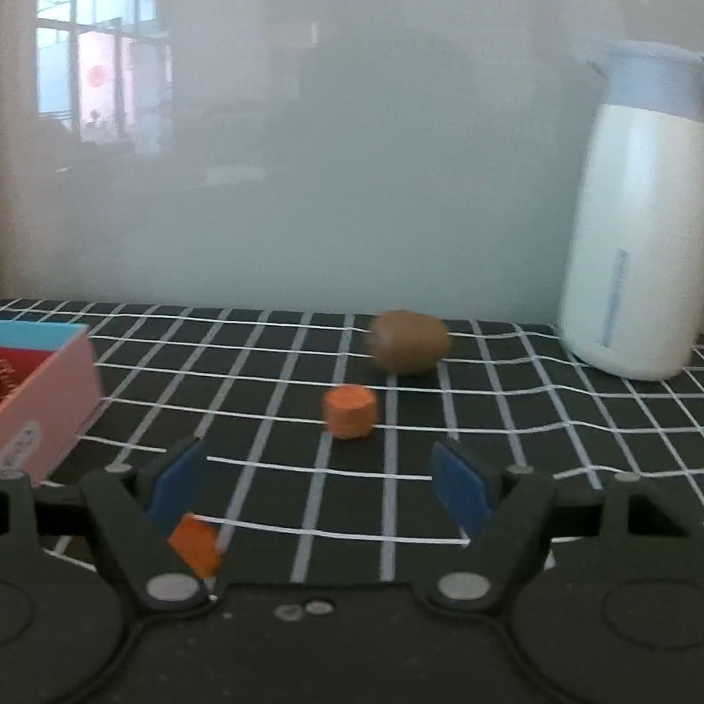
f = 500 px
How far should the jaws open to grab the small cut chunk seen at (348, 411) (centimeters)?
3.3 cm

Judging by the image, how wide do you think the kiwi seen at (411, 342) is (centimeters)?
5.9 cm

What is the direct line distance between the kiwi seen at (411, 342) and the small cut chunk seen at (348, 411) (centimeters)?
8.2 cm

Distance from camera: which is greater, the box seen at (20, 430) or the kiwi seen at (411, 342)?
The kiwi

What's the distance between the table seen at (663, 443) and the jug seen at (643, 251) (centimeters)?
13.8 cm

